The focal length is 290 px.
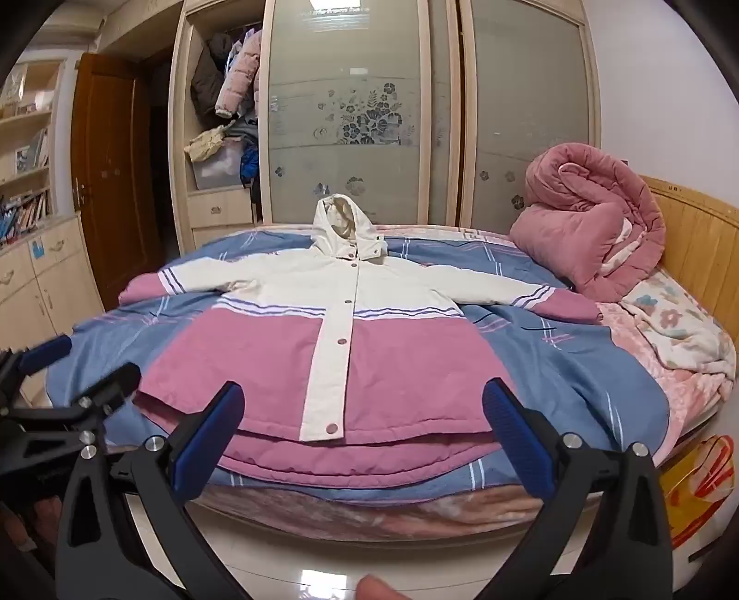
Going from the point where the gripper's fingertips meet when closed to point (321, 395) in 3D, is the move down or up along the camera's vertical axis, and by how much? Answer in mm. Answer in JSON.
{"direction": "down", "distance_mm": 91}

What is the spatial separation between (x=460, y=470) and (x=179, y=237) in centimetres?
173.9

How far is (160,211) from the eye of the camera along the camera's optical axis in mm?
2094

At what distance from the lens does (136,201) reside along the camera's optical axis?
1.667 meters

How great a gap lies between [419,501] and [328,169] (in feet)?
4.363

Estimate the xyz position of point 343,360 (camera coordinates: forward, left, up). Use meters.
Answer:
(0.417, 0.033, -0.090)

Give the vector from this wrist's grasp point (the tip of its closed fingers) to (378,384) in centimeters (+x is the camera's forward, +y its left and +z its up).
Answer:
(24.9, -1.7, -7.9)

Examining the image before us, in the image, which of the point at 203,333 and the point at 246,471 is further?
the point at 203,333

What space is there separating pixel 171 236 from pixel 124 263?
30.18 inches

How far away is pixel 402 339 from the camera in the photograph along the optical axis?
1.527 ft

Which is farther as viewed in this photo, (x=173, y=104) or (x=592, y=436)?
(x=173, y=104)

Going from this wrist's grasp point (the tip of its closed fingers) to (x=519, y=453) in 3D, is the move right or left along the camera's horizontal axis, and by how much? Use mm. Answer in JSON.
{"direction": "right", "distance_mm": 51}

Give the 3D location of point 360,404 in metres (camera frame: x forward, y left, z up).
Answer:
(0.354, 0.008, -0.135)

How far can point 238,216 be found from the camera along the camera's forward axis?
141.5 cm

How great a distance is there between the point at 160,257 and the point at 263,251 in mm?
2024

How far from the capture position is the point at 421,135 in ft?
3.774

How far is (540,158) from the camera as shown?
857mm

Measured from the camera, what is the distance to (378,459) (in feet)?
0.990

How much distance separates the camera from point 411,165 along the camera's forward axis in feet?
4.025

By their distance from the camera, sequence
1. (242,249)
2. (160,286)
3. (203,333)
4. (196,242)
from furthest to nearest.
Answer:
(196,242) → (242,249) → (160,286) → (203,333)

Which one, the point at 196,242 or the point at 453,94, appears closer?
the point at 453,94

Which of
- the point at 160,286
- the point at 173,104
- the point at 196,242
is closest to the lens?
the point at 160,286

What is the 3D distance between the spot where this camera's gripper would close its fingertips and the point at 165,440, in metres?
0.091

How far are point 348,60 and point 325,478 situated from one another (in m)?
1.512

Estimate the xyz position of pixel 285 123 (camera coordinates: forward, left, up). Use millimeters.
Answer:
(1136, 387, 857)

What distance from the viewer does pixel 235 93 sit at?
3.477 feet

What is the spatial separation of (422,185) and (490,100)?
0.590 metres
